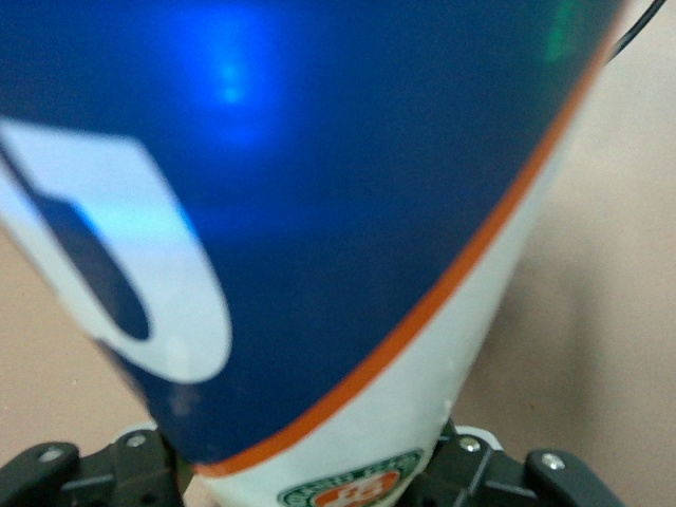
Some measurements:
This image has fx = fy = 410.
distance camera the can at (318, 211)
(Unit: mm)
That's 66 millimeters.
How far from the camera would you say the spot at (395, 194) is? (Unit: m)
It's about 0.069 meters away.
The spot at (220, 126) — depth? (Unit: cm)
The depth is 6.0 centimeters.
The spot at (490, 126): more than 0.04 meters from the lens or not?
Yes.
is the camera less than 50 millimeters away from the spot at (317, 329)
No.
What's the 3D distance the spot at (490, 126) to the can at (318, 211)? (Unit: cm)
Around 3.4 centimeters, point to point.
